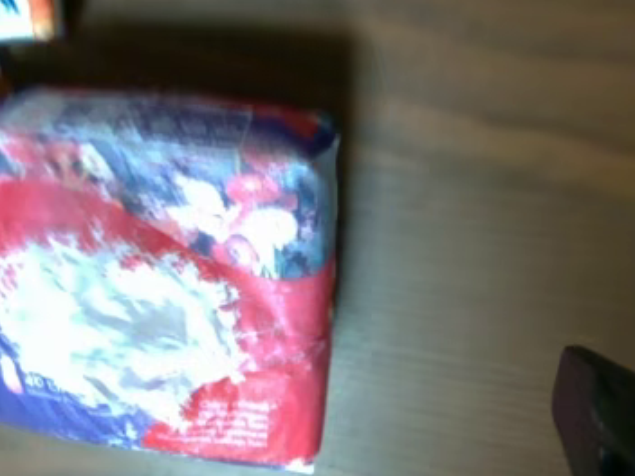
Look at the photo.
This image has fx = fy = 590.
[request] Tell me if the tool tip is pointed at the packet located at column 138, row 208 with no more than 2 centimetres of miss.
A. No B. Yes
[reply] A
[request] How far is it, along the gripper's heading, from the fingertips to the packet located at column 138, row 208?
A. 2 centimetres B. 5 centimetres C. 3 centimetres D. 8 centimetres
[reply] D
